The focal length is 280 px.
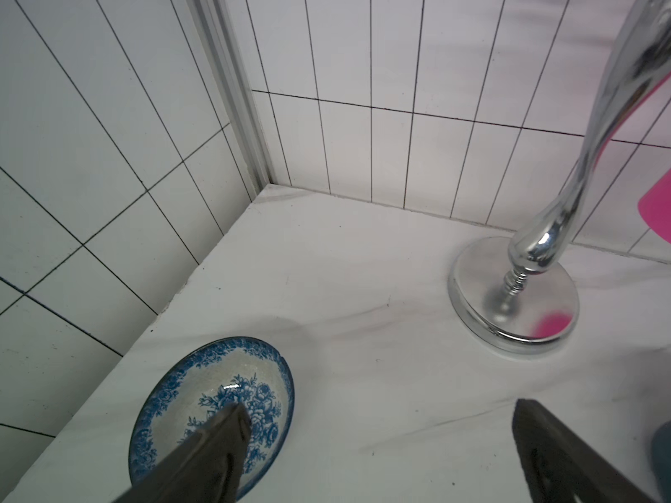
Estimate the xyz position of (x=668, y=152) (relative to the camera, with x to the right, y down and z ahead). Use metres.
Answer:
(0.375, -0.105, 0.274)

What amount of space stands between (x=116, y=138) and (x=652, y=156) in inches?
23.97

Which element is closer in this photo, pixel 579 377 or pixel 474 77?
pixel 579 377

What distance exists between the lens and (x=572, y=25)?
245 mm

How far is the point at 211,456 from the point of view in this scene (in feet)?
0.263

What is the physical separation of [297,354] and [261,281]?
106 millimetres

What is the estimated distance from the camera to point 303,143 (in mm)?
451

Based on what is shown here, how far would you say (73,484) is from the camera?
25.8 centimetres

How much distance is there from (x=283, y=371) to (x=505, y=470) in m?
0.205

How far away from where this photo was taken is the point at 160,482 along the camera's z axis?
0.067m

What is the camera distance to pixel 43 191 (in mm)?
306

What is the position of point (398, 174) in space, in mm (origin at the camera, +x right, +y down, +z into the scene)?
(97, -109, 417)

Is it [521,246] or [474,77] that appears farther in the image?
[474,77]

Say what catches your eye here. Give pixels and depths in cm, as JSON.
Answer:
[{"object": "blue floral dish", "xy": [182, 392], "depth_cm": 27.8}]

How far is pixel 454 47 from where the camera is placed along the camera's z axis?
0.297m

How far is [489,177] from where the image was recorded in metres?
0.358

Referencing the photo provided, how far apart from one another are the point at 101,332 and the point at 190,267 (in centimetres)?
11.9

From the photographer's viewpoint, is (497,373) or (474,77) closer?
(497,373)
